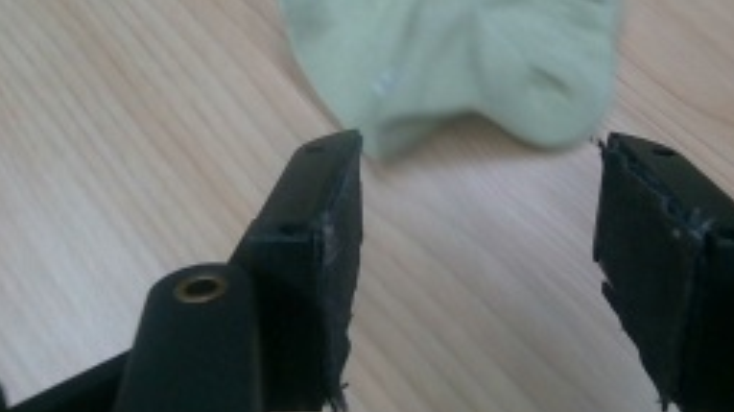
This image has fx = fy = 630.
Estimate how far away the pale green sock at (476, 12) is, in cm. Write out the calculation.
True size ≈ 11.5 cm
Endpoints: (283, 12), (617, 12)
Size in pixels = 617 − 283 = 334 px
Depth = focal length × true size ÷ size in pixels = 630 × 11.5 ÷ 334 = 21.7 cm
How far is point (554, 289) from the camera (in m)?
0.181
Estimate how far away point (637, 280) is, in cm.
8.9
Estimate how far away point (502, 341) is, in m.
0.175
